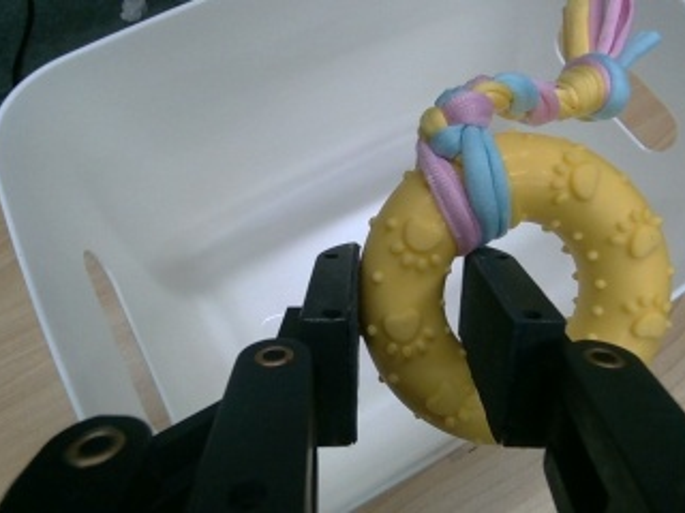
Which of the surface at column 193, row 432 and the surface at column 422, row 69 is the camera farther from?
the surface at column 422, row 69

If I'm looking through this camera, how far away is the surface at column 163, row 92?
20.3 cm

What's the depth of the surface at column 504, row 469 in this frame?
25.5 cm

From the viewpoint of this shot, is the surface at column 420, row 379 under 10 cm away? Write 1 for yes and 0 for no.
1

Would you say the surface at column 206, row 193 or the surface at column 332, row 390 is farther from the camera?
the surface at column 206, row 193

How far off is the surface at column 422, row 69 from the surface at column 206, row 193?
14.8 cm

